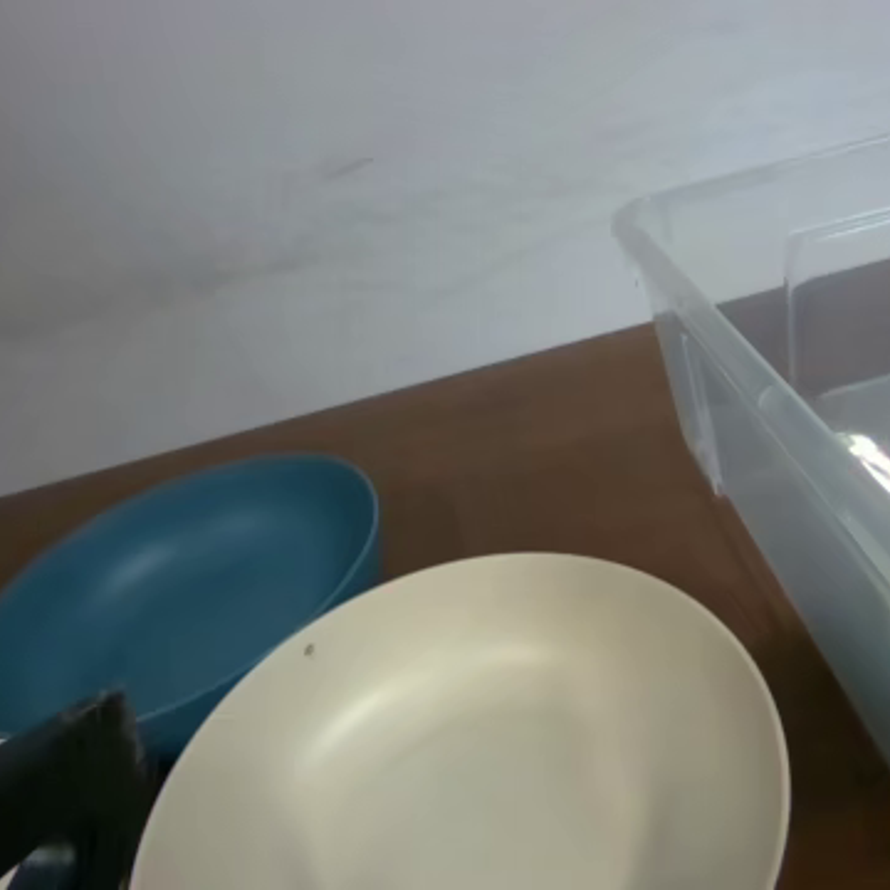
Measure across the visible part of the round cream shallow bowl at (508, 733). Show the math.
Actual size ≈ 19.5 cm
Edges: (206, 721), (777, 721)
Size in pixels = 777 − 206 = 571 px
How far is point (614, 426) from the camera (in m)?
0.505
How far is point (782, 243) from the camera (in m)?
0.433
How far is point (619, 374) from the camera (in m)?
0.564
